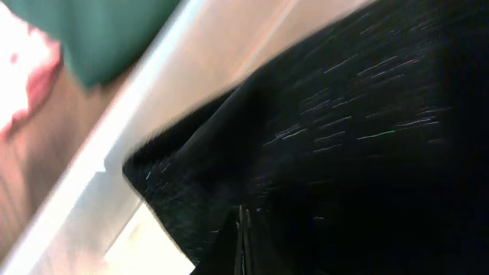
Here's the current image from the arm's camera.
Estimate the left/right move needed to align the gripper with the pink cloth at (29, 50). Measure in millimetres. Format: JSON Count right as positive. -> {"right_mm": -214}
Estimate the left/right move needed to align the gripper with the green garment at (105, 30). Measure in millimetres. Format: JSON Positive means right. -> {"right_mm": -117}
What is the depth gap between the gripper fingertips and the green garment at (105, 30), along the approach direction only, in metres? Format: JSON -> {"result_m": 0.154}
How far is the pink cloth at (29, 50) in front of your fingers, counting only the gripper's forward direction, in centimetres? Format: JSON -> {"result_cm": 18.5}
